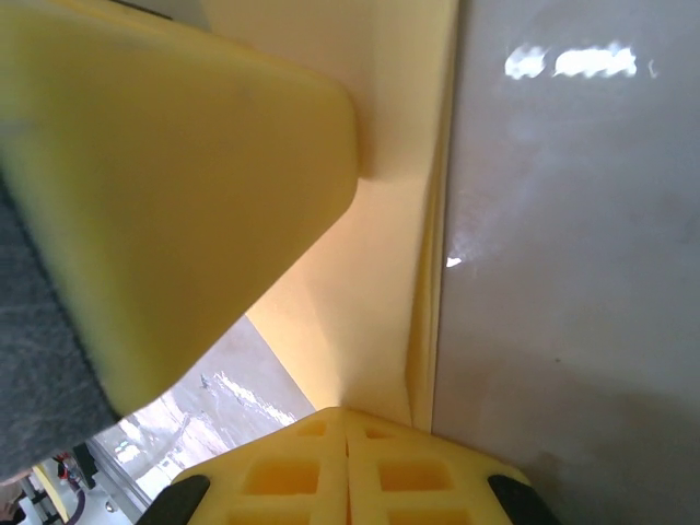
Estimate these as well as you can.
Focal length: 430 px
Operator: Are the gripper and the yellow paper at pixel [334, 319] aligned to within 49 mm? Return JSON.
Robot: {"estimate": true}
